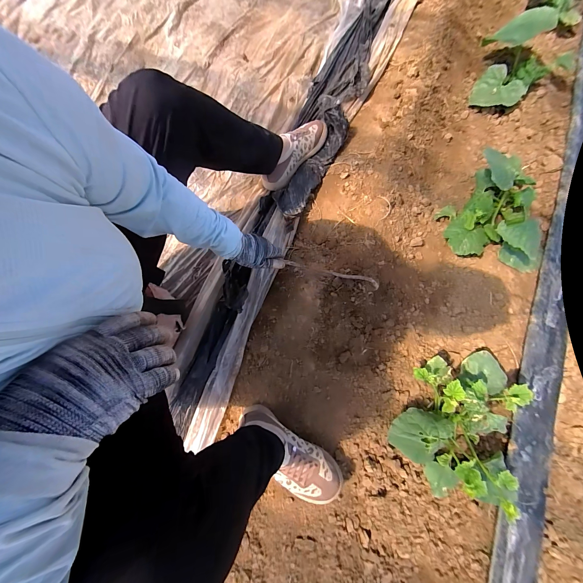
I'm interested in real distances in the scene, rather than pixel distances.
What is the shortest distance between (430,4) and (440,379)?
1.169 metres

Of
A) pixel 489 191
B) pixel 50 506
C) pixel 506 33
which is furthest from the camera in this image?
pixel 506 33

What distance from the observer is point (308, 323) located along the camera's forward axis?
63.2 centimetres

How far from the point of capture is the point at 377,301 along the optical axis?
0.653 metres

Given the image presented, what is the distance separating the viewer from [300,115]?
789mm

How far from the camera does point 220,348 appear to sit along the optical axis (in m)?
0.638

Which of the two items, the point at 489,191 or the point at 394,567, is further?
the point at 489,191

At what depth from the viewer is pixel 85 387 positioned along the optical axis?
0.590 feet

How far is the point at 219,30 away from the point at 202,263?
32.02 inches

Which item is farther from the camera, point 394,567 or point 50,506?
point 394,567

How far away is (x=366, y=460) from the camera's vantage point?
1.905 ft

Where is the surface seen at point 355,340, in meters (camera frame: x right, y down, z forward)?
(0.154, 0.117, 0.616)

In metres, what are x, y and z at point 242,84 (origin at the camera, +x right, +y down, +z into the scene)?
(-0.155, -0.652, 0.812)

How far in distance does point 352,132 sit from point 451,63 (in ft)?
1.261

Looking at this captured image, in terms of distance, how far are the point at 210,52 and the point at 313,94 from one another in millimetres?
371

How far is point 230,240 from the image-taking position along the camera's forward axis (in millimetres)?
504

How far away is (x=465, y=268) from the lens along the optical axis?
69.4 centimetres

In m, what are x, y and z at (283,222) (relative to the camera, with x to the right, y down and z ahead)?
(-0.020, -0.182, 0.680)

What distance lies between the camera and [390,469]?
1.919 ft

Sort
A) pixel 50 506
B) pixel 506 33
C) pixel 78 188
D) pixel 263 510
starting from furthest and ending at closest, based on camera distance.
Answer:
pixel 506 33 > pixel 263 510 > pixel 78 188 > pixel 50 506

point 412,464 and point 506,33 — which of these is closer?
point 412,464

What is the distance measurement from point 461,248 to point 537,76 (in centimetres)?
64.1

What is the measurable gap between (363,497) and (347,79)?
3.725 ft
